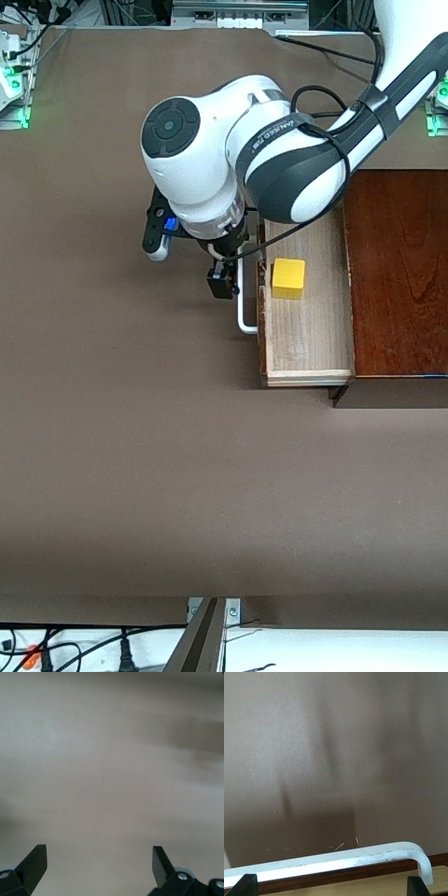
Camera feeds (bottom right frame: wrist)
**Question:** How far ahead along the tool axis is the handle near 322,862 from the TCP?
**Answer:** approximately 0.2 in

